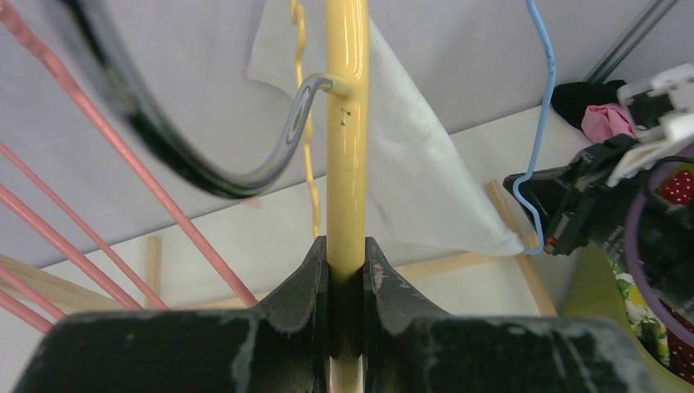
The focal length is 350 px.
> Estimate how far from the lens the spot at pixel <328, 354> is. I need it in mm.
100
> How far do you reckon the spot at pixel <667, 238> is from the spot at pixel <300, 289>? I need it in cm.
26.2
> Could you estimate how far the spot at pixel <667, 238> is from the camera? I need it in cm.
23.0
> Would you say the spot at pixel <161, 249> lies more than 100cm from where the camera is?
Nope
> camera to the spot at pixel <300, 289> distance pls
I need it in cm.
8.8
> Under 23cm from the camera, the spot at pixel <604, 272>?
Nope
